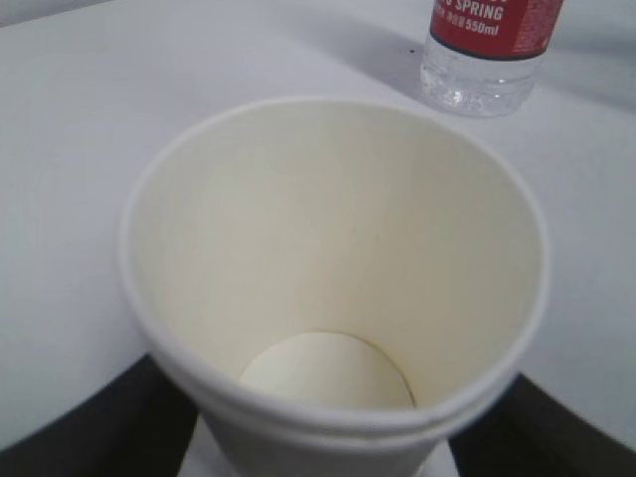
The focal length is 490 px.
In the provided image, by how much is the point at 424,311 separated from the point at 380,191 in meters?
0.03

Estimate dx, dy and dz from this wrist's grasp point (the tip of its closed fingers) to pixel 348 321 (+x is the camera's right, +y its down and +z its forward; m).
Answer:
(0.007, -0.001, 0.032)

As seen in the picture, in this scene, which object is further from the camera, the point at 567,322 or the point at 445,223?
the point at 567,322

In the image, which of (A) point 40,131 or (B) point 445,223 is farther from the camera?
(A) point 40,131

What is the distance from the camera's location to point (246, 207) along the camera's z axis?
116 millimetres

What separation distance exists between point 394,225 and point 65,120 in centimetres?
20.6

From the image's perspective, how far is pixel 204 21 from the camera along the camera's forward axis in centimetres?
36.4

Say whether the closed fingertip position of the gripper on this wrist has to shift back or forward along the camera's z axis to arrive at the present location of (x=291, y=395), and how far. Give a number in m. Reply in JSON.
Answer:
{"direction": "forward", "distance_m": 0.021}

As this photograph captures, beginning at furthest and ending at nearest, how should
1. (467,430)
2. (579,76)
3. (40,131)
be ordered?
(579,76) > (40,131) > (467,430)

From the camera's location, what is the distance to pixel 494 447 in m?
0.09

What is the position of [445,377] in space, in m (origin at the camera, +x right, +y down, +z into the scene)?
(0.031, 0.037, 0.118)

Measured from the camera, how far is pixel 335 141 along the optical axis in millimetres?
114

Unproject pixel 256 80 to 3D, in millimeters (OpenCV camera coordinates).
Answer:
(-37, -85, 296)

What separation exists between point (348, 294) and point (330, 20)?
287mm

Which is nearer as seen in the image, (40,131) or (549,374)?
(549,374)

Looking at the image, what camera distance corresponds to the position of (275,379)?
5.71 inches

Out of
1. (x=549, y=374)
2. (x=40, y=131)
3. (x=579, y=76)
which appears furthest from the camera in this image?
(x=579, y=76)

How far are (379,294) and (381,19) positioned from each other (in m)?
0.30

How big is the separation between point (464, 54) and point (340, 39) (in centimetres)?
12.2

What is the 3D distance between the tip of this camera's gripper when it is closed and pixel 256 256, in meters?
0.03

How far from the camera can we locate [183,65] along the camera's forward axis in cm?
30.9

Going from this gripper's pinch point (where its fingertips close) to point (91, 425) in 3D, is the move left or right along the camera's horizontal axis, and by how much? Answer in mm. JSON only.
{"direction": "left", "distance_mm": 37}

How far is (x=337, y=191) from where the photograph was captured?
0.12 metres

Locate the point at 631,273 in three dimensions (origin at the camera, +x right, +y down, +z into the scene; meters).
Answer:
(0.118, 0.019, 0.186)

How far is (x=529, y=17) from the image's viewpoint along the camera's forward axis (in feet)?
0.76

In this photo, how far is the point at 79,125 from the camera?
0.25 metres

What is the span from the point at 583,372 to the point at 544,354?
0.01 m
